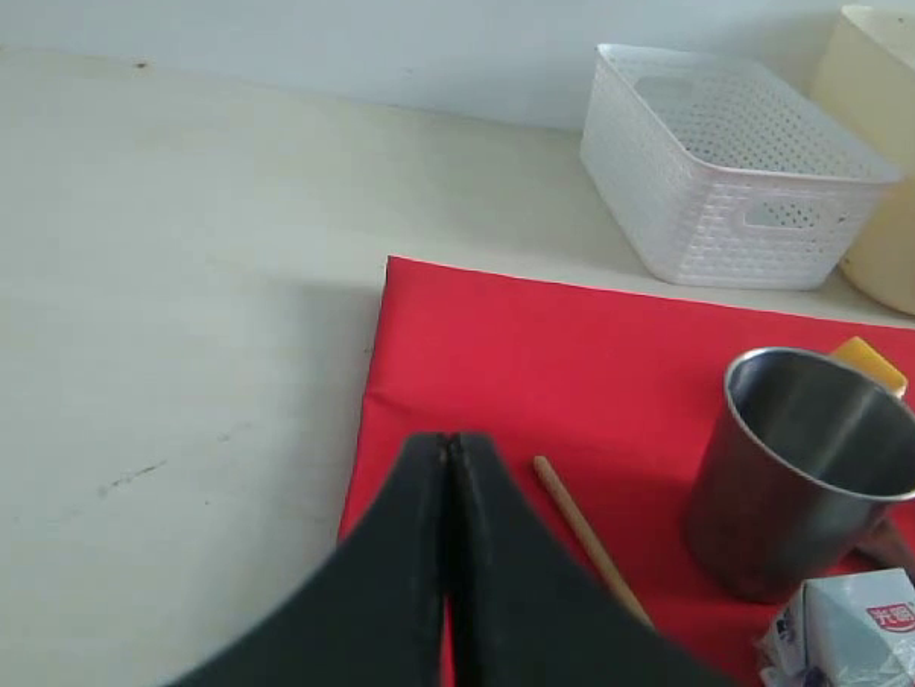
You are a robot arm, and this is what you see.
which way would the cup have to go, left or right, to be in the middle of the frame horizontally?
Left
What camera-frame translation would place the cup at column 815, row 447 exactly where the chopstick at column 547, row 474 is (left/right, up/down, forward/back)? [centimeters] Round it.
Left: 11 cm; down: 2 cm; forward: 2 cm
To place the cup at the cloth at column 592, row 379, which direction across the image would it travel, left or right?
Left
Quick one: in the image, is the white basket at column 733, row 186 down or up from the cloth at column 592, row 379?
Up
